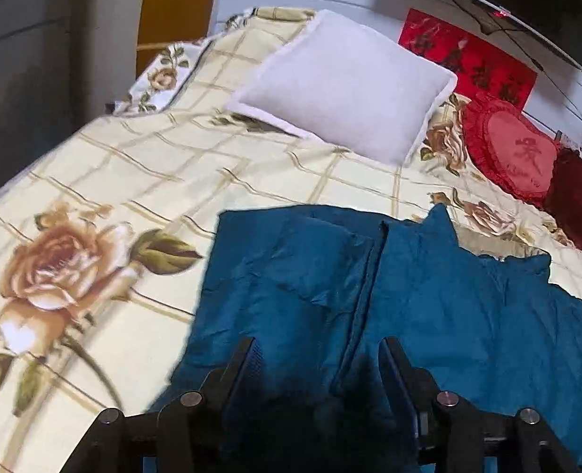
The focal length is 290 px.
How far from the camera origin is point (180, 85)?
630 millimetres

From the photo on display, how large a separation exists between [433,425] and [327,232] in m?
0.180

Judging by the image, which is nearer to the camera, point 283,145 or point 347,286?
point 347,286

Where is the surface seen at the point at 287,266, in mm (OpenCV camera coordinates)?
(-2, 20, 200)

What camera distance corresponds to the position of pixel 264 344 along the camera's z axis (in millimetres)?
155

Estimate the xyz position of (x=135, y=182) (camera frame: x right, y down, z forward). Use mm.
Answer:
(-201, -73, 333)

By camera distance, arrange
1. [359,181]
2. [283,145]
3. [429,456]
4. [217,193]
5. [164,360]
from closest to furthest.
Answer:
[429,456] → [164,360] → [217,193] → [359,181] → [283,145]

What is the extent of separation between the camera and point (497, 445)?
50 millimetres

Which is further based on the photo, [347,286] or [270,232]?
[270,232]

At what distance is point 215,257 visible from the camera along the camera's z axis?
0.716 feet

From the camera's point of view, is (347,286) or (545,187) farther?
(545,187)

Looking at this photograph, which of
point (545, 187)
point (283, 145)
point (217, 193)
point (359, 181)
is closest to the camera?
point (217, 193)

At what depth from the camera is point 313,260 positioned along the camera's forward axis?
20.8 centimetres

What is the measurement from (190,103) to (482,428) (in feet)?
2.429

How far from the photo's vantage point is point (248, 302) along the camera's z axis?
0.573ft

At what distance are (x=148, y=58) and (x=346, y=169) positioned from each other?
3.292 ft

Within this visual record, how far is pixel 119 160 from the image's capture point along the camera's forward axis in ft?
1.174

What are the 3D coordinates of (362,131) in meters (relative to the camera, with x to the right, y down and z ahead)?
(0.134, -0.206, 0.528)

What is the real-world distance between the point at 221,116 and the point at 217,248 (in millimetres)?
434

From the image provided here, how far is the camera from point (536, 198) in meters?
0.676

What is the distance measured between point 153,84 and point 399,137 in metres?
0.606

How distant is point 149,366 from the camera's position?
173mm

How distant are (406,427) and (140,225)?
0.293 metres
